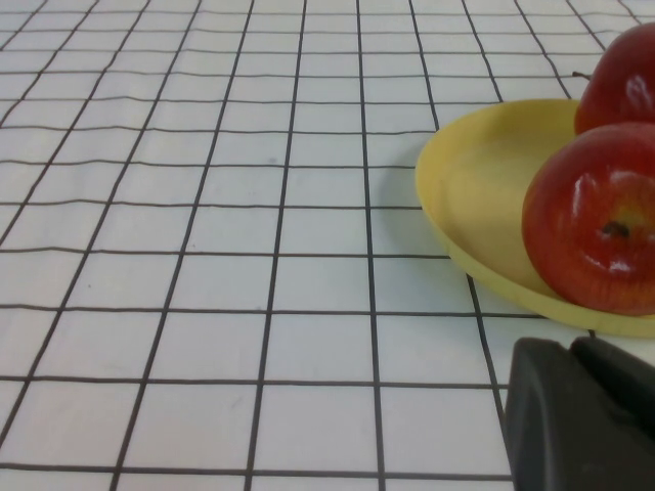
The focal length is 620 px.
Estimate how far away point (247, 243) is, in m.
0.327
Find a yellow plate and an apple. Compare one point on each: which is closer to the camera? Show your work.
Yellow plate: pixel (476, 169), depth ≈ 36.9 cm
Apple: pixel (587, 225), depth ≈ 25.0 cm
Comparison: 25.0 < 36.9
Answer: apple
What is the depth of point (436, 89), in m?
0.448
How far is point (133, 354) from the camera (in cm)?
27.4
